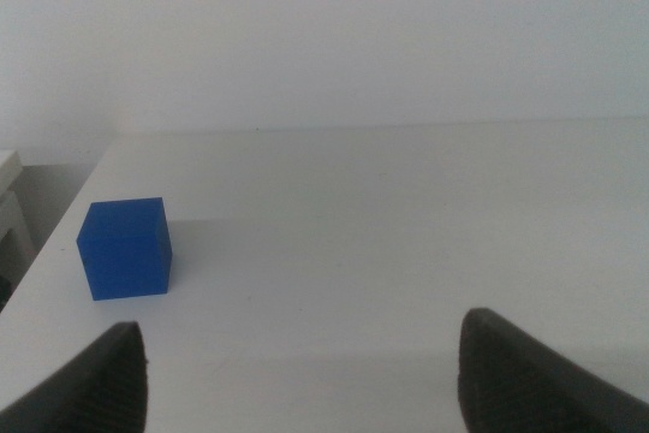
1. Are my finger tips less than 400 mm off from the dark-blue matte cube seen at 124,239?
Yes.
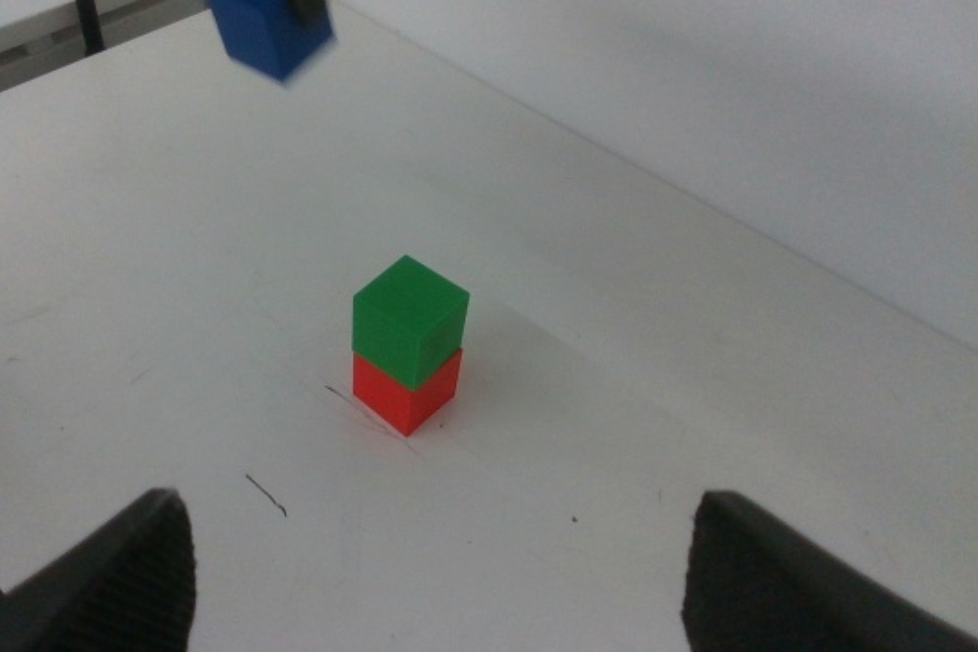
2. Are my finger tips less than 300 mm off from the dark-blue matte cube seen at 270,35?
No.
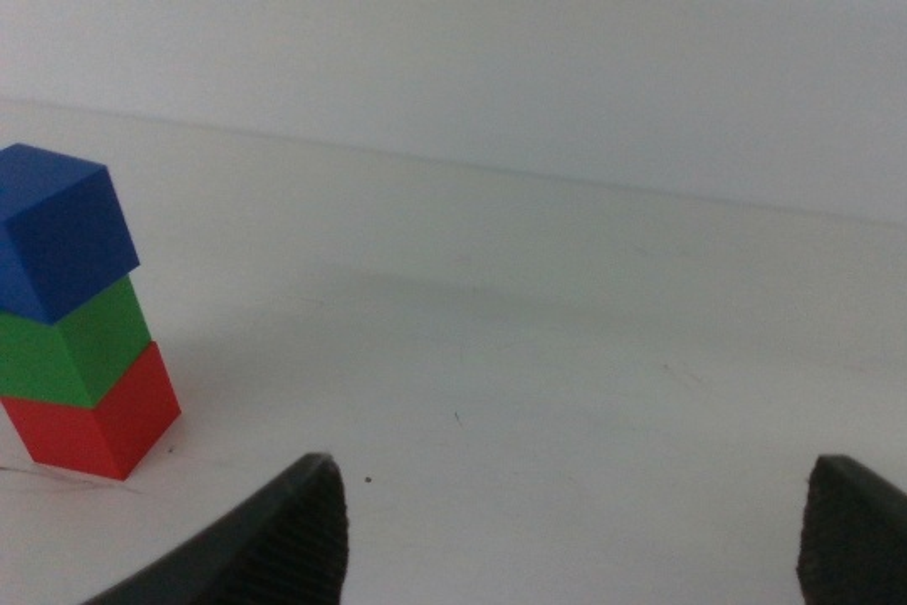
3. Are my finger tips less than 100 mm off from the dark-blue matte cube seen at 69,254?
No.
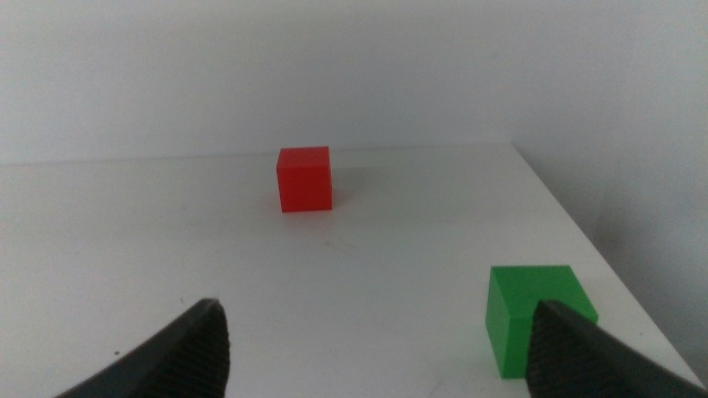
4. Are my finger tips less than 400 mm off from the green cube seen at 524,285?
Yes.
